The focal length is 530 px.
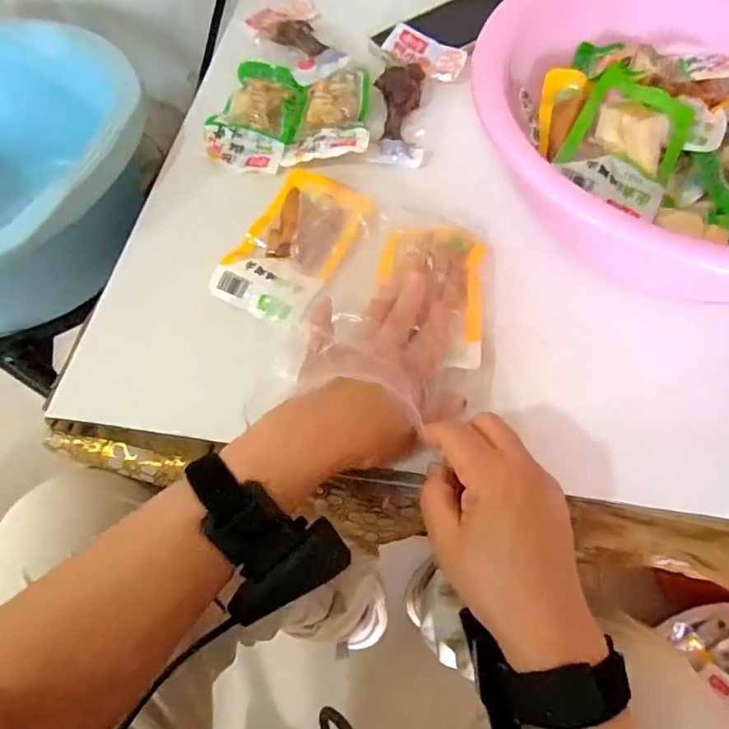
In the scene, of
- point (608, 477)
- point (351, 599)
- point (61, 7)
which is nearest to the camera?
point (608, 477)

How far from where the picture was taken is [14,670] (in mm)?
229

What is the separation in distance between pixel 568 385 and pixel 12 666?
1.142 feet

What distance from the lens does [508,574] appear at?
0.258 meters

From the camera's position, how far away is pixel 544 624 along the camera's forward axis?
0.834 ft

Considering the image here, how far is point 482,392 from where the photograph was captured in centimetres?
36.6

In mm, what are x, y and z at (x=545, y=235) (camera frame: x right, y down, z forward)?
(148, -105, 437)

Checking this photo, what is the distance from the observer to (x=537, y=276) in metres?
0.421

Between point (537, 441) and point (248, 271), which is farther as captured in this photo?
point (248, 271)

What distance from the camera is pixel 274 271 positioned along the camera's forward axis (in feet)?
1.369

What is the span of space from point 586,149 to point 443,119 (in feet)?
0.492

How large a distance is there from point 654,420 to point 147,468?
14.19 inches

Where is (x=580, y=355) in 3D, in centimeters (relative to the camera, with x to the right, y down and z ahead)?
(15.7, -0.7, 38.8)

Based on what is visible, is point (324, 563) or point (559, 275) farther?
point (559, 275)

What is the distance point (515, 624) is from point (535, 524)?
0.048 metres

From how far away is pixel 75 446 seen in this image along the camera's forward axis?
1.308ft

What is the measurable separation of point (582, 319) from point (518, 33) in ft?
0.732

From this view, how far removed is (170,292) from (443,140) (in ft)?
0.915

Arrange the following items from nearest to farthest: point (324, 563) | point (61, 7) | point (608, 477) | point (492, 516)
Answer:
point (492, 516) → point (324, 563) → point (608, 477) → point (61, 7)

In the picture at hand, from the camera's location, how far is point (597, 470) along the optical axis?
0.347 m

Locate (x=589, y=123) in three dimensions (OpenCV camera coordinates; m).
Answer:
(0.171, -0.184, 0.406)

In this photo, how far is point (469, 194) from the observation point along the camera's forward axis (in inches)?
18.49

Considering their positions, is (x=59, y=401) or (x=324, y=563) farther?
(x=59, y=401)
